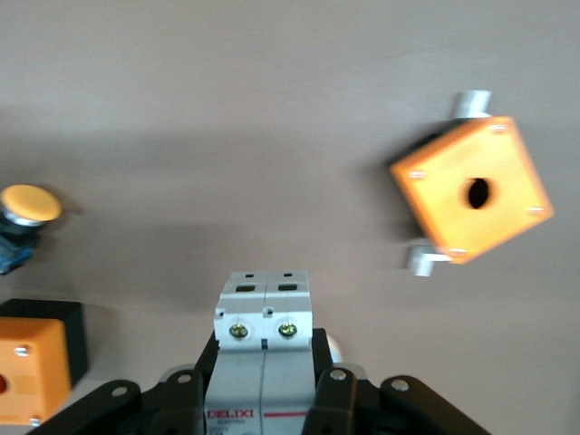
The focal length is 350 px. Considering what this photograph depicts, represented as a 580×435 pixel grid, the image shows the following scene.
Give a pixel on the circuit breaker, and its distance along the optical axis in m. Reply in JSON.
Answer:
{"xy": [264, 348], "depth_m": 0.136}

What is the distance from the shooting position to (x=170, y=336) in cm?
33.2

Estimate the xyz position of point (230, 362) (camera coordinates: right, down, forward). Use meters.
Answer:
(-0.023, 0.053, 0.128)

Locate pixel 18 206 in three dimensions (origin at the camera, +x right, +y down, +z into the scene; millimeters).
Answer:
(-214, -10, 272)

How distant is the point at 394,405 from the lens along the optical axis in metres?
0.101

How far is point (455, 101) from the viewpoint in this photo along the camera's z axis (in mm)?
278

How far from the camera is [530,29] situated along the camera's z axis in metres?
0.264

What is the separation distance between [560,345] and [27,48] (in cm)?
53.0

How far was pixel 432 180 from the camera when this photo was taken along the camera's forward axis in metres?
0.229

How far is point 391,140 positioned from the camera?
28.6cm

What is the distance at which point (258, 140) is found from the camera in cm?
28.7

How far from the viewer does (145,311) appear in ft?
1.071

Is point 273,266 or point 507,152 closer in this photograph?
point 507,152

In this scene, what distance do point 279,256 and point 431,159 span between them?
5.94 inches

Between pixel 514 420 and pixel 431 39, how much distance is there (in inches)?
14.54

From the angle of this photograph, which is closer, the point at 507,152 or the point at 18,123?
the point at 507,152

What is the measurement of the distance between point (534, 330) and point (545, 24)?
0.262m

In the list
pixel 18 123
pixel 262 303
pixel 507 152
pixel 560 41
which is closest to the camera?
pixel 262 303
